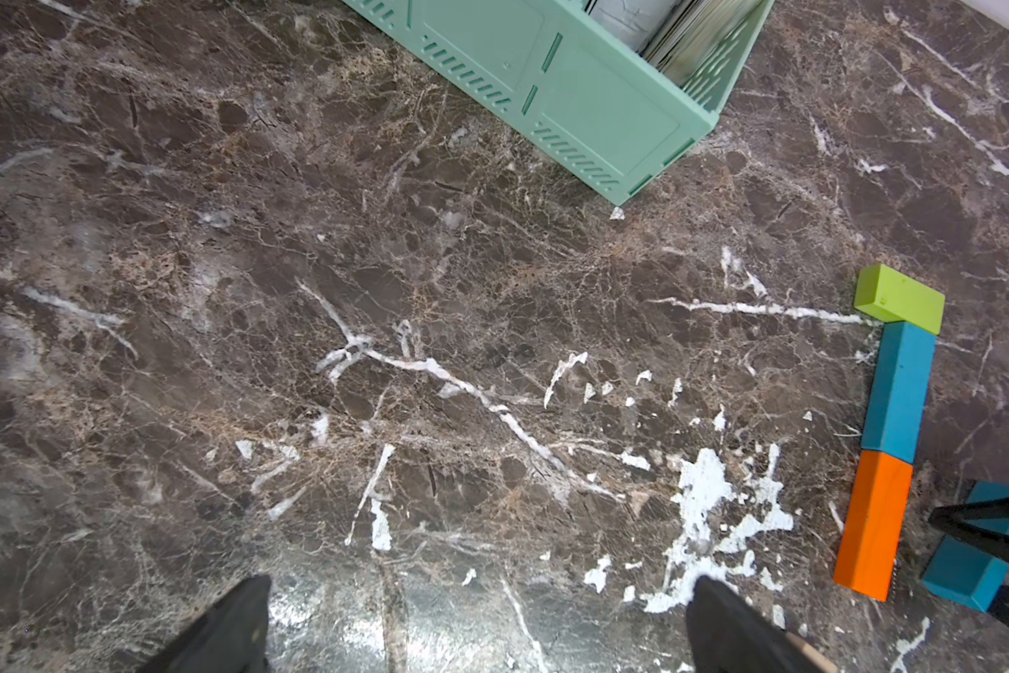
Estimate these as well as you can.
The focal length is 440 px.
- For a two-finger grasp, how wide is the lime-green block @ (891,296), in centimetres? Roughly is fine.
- 3 cm
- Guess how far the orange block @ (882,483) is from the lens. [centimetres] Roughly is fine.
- 30 cm
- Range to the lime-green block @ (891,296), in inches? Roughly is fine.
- 12 in
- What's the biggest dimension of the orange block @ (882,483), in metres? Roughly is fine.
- 0.09 m
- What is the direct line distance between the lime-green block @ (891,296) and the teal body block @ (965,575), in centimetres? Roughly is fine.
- 17 cm
